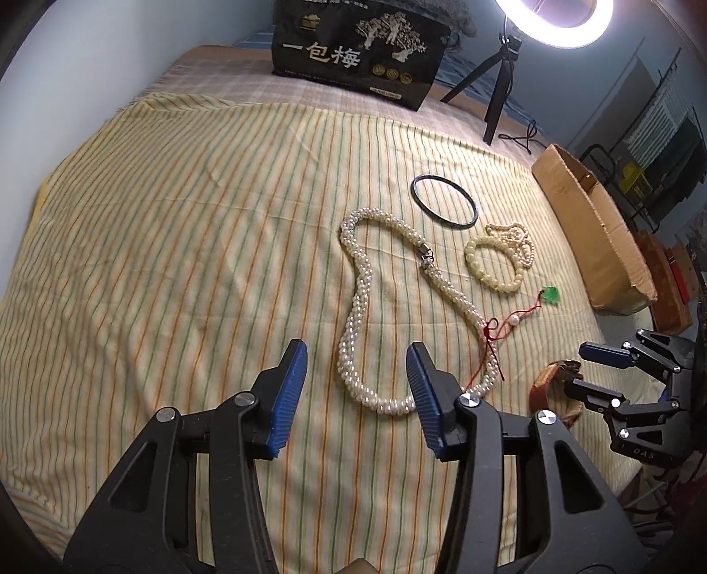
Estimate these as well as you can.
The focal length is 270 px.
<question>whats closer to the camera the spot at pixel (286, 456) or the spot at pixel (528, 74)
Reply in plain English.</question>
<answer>The nearer one is the spot at pixel (286, 456).</answer>
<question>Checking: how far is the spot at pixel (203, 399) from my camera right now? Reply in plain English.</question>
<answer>It's roughly 11.5 centimeters from the lens.</answer>
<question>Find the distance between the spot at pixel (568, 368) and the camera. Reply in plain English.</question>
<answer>It's roughly 15.7 centimeters from the lens.</answer>
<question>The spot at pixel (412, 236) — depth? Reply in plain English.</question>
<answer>Roughly 19.8 centimeters.</answer>
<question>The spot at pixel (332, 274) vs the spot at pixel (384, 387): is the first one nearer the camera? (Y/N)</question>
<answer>N</answer>
